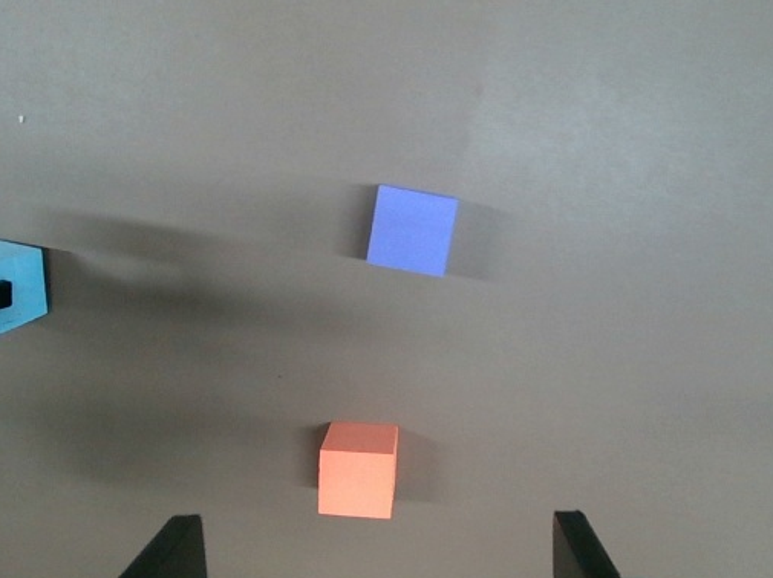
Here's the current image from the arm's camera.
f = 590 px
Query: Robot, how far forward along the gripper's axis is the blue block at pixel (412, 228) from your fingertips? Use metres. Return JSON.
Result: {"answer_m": 0.292}
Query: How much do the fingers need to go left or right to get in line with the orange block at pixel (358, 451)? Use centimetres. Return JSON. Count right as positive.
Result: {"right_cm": -3.6}
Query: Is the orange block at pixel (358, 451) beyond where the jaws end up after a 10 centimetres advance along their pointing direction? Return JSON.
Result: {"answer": true}
